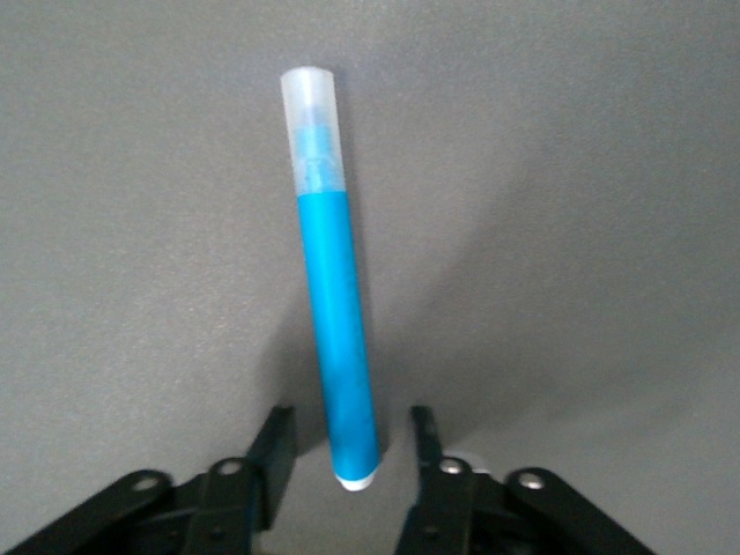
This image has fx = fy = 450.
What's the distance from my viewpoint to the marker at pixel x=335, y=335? About 13.7 centimetres.
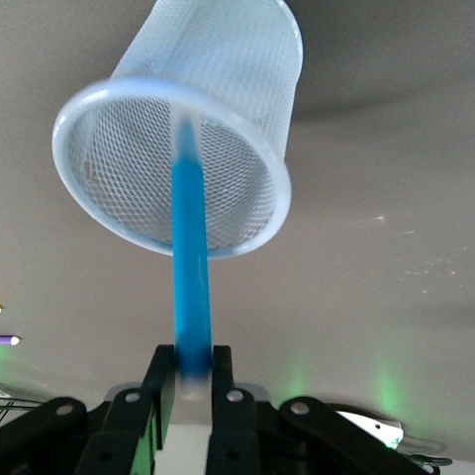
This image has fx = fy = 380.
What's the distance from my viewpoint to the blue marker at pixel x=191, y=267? About 12.7 centimetres.
